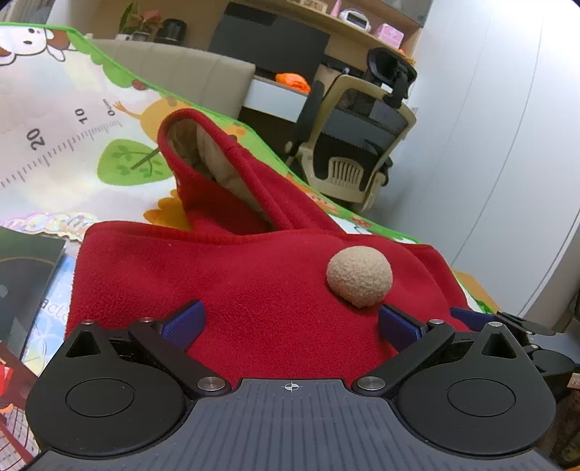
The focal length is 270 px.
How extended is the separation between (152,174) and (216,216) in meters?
0.207

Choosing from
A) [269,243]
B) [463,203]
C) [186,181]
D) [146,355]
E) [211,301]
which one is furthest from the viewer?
[463,203]

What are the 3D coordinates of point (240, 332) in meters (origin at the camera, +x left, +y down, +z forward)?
(0.025, 0.045, 0.126)

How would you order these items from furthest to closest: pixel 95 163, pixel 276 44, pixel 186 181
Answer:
pixel 276 44
pixel 95 163
pixel 186 181

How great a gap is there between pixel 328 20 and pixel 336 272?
1.834 metres

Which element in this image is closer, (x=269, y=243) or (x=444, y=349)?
(x=444, y=349)

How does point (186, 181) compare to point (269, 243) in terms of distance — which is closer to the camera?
point (269, 243)

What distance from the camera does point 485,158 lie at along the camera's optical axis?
836 millimetres

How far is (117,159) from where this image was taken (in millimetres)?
357

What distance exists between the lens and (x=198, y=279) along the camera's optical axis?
0.136 metres

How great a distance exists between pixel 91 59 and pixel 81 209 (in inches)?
15.78

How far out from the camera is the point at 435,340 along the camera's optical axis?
7.7 cm

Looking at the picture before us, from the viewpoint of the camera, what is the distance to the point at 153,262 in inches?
5.05

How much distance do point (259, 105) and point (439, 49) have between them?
1.135 meters

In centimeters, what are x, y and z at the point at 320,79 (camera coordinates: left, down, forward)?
(-19.7, -105.5, 155.1)

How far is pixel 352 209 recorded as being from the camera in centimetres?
121.2

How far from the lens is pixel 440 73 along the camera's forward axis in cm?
112.4

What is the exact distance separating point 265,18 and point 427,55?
1039 millimetres

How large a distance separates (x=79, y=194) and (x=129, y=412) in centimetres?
32.7

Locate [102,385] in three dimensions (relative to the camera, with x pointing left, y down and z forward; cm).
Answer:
(4.9, 3.8, 5.0)

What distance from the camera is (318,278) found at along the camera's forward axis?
167 mm

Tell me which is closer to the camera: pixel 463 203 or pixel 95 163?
pixel 95 163

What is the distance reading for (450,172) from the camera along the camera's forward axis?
1.030 m
